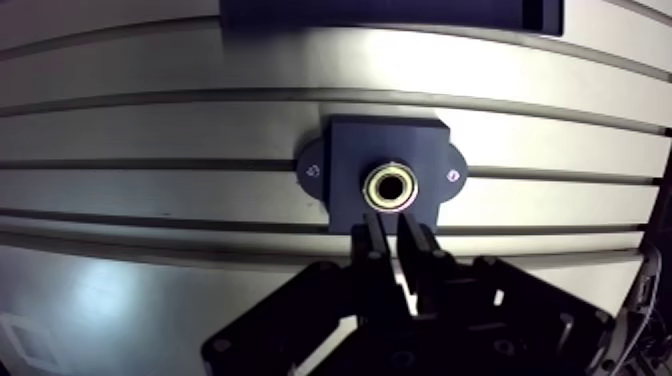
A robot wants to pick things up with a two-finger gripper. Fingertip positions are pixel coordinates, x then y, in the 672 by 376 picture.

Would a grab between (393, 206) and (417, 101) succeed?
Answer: Yes

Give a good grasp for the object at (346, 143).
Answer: [[364, 216], [372, 101]]

